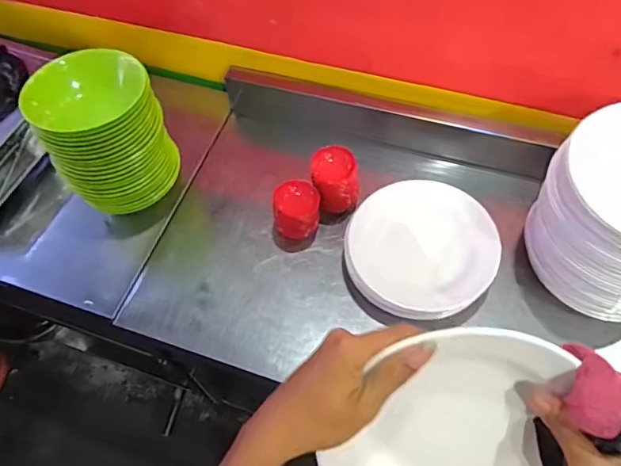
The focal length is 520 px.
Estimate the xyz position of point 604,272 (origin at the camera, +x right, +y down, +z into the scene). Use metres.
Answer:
(0.404, 0.054, 0.716)

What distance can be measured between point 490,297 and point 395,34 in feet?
1.492

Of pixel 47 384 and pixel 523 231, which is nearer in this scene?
pixel 523 231

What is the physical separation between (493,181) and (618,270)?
0.234 metres

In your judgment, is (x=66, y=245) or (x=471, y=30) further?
(x=66, y=245)

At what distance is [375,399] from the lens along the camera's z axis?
36.8cm

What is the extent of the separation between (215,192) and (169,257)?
13.7 centimetres

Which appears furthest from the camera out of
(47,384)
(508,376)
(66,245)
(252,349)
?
(47,384)

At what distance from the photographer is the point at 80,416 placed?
1723mm

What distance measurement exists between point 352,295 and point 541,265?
288mm

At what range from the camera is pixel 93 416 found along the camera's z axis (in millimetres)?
1720

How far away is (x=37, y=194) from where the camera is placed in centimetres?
99.2

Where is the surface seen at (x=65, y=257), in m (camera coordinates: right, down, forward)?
(-0.493, 0.050, 1.049)

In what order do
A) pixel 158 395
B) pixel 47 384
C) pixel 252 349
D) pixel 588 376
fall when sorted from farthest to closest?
1. pixel 47 384
2. pixel 158 395
3. pixel 252 349
4. pixel 588 376

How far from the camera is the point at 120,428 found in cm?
167.2

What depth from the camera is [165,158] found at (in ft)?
2.820

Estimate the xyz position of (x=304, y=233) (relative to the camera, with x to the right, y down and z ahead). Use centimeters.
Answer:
(-1.0, 0.1, 86.9)

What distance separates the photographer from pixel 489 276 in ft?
2.540

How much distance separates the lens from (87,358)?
5.454 ft

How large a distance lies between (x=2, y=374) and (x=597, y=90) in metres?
1.405

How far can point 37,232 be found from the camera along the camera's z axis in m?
1.015

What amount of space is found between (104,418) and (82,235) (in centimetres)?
92.0

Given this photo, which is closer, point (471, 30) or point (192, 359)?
point (471, 30)
